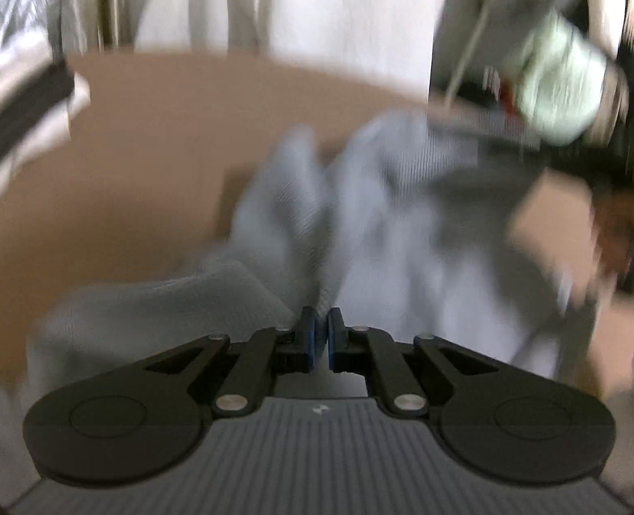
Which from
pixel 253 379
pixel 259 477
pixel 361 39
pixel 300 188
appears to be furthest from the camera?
pixel 361 39

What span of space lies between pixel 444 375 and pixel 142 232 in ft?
0.88

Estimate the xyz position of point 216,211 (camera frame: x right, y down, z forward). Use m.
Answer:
(-0.098, -0.044, 0.281)

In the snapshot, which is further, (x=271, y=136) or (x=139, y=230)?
(x=271, y=136)

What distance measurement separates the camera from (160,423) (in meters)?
0.05

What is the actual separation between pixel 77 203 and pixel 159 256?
0.13 m

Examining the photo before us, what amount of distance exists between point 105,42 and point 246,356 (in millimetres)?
1225

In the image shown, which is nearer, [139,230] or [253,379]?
[253,379]

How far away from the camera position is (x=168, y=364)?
79 millimetres

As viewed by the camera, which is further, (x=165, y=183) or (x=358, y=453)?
(x=165, y=183)

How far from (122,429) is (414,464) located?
6.1 centimetres

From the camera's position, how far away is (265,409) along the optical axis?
0.06 m

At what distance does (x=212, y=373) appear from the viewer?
8.0 cm

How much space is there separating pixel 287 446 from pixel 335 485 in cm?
1.3

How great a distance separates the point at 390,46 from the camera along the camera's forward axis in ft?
1.98

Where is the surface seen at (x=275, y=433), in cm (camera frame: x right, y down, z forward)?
(-0.9, 3.6, 5.4)

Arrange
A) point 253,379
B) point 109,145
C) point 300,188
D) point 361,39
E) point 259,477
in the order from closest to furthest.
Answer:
1. point 259,477
2. point 253,379
3. point 300,188
4. point 109,145
5. point 361,39

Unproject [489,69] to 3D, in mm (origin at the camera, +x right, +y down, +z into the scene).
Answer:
(628, -684, 811)

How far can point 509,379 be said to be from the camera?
0.07m

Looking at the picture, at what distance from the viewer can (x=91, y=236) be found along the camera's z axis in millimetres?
229

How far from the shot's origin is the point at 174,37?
1.874 ft

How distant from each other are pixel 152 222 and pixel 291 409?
9.98 inches

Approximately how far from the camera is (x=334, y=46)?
597mm
